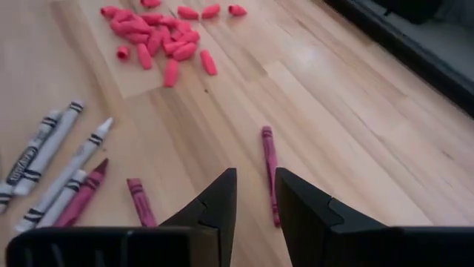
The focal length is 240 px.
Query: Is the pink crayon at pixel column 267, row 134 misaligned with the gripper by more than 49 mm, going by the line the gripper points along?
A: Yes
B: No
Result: B
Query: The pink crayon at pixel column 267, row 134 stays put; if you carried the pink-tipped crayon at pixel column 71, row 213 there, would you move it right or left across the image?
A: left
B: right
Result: B
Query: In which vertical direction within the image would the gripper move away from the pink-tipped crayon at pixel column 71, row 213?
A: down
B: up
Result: B
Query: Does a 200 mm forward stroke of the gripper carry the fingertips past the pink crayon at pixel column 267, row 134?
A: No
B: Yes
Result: B
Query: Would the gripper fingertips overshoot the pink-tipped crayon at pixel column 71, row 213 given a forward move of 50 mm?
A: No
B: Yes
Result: B
